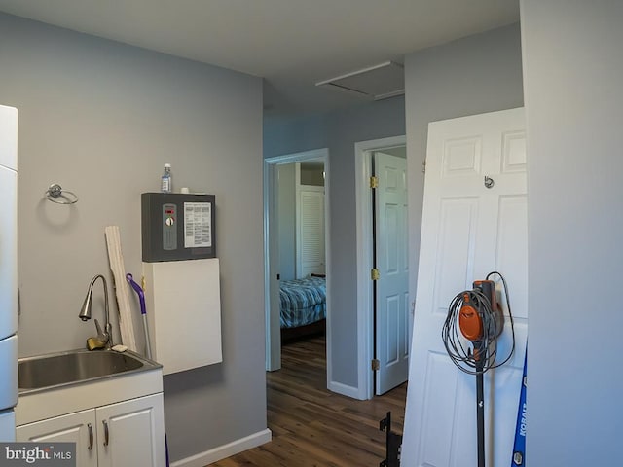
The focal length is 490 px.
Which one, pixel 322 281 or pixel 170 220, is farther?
pixel 322 281

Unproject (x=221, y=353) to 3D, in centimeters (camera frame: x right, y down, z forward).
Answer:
(-56, 75, 304)

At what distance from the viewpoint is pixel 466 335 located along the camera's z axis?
218 cm

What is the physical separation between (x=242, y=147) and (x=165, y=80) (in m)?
0.65

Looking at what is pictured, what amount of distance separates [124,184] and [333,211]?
2.18 meters

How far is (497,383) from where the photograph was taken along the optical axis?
2.30 meters

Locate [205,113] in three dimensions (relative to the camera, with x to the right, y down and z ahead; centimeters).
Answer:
(-68, -77, 312)

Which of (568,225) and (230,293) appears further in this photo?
(230,293)

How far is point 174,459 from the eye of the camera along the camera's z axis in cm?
294

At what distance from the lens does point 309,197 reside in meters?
8.14

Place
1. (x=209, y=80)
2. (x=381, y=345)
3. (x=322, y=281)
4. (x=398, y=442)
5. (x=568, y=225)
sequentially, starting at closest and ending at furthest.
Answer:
(x=568, y=225)
(x=398, y=442)
(x=209, y=80)
(x=381, y=345)
(x=322, y=281)

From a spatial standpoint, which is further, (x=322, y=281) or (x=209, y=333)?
(x=322, y=281)

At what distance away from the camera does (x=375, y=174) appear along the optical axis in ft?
14.2

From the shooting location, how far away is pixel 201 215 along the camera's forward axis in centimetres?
291

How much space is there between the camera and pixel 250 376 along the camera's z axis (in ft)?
11.0

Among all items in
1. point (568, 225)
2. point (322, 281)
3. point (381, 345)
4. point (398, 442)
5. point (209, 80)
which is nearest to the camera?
point (568, 225)

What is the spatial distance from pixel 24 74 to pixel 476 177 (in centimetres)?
233

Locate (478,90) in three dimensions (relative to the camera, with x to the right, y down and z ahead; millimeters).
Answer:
(939, -802, 2738)

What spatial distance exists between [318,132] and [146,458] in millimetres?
3240

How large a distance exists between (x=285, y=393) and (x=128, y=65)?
3.09 metres

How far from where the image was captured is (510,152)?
241 cm

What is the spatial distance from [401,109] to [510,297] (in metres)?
2.15

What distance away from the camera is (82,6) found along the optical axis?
2.28m
